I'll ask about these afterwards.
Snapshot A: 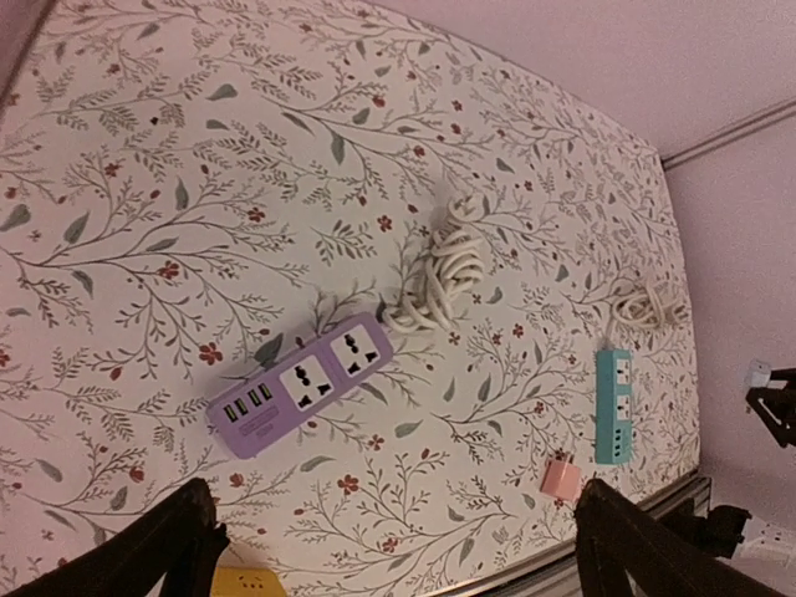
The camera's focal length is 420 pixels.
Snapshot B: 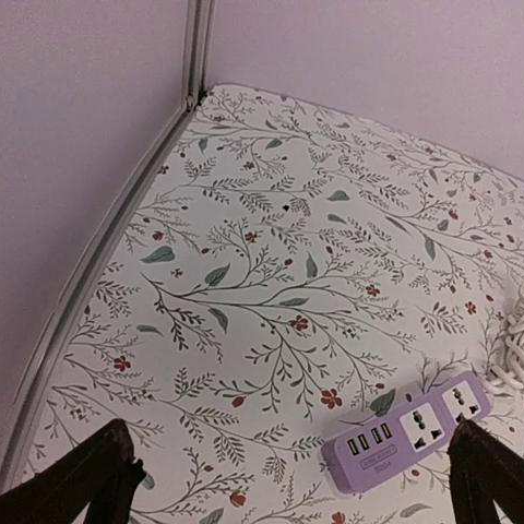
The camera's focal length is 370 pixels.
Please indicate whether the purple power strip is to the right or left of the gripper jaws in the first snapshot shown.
Left.

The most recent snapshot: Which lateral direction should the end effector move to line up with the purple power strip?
Right.

